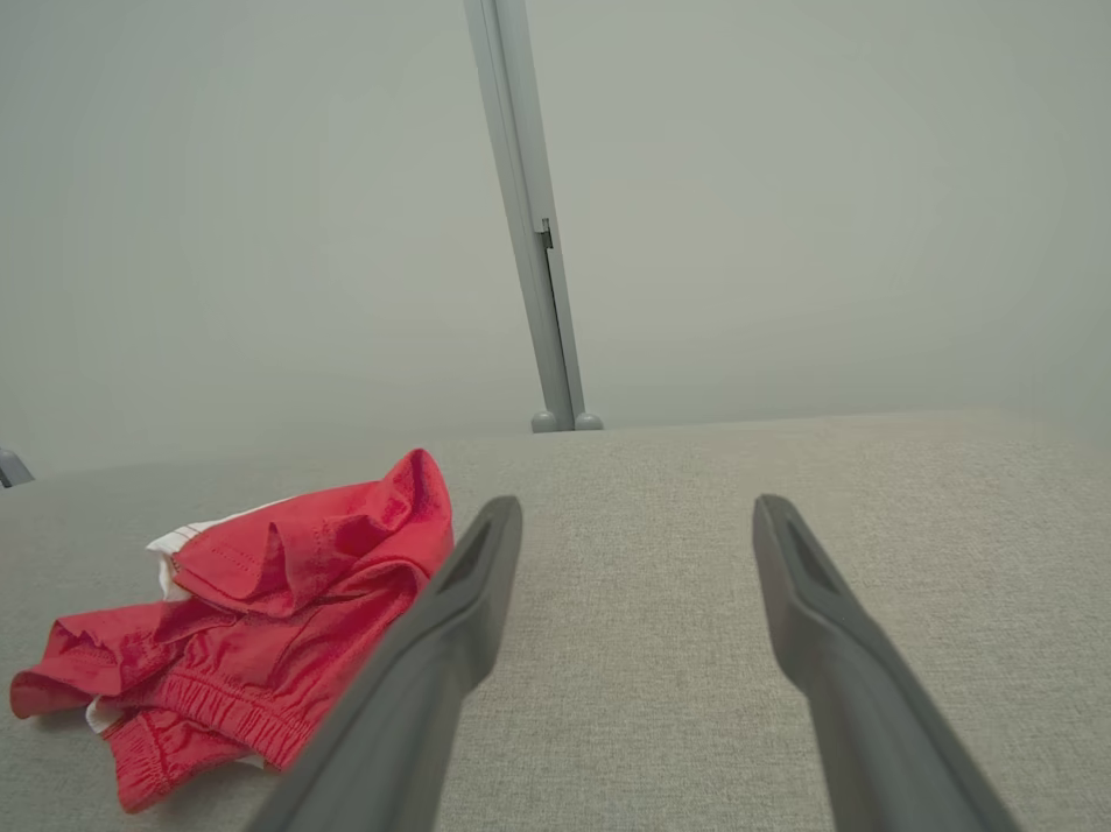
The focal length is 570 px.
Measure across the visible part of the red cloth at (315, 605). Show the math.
True span: about 19.7 cm
Edges: (104, 734), (450, 523)
Span in pixels = sqrt((450 - 104)^2 + (734 - 523)^2) = 405 px
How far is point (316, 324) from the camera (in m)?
0.794
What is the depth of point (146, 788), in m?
0.217
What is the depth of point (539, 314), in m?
0.765
